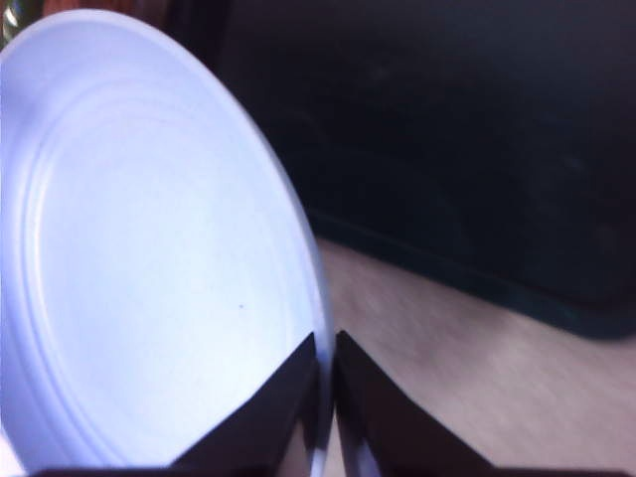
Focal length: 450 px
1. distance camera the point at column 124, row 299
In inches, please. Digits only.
7.2
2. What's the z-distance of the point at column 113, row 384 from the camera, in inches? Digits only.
7.5
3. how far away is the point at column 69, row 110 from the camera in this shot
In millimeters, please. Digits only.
172
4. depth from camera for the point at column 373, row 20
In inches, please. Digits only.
8.1
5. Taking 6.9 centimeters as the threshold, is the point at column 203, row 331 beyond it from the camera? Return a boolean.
true
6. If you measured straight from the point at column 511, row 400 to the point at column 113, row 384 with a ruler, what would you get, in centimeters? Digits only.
16.4
